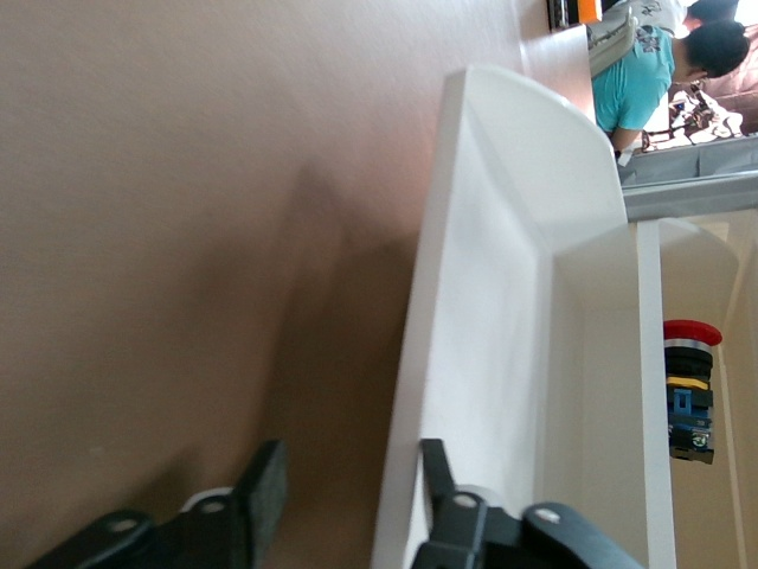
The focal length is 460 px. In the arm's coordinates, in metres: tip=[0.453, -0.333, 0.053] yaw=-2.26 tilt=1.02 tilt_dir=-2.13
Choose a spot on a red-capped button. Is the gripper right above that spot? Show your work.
Red-capped button: at (689, 385)
Spot straight below the gripper: (353, 463)
Error right in the picture ≈ 0.174 m
Error up in the picture ≈ 0.007 m
Picture right, in the arm's axes = (cos(yaw), sin(yaw)) = (cos(-2.26), sin(-2.26)) = (-0.636, -0.772)
Picture up, in the arm's axes = (-sin(yaw), cos(yaw)) = (0.772, -0.636)
Move = error right × picture right + error up × picture up = 0.174 × (-0.636, -0.772) + 0.007 × (0.772, -0.636) = (-0.105, -0.139) m
Goal = tip + move = (0.453, -0.333) + (-0.105, -0.139) = (0.348, -0.472) m
Distance to move = √((-0.105)² + (-0.139)²) = 0.174 m
Lined up (within 0.02 m)? 0.174 ≥ 0.02, so no
